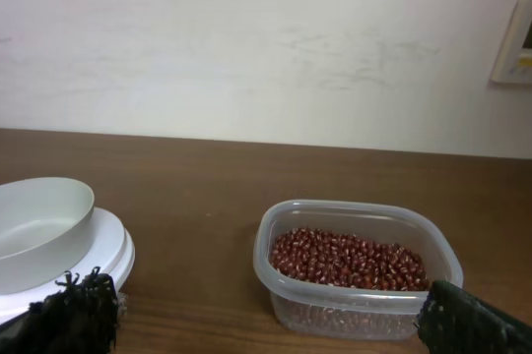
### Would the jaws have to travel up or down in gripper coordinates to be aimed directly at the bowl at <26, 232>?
down

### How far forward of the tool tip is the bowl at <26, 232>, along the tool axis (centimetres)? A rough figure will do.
18

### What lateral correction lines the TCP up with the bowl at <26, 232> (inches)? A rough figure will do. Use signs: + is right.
-10

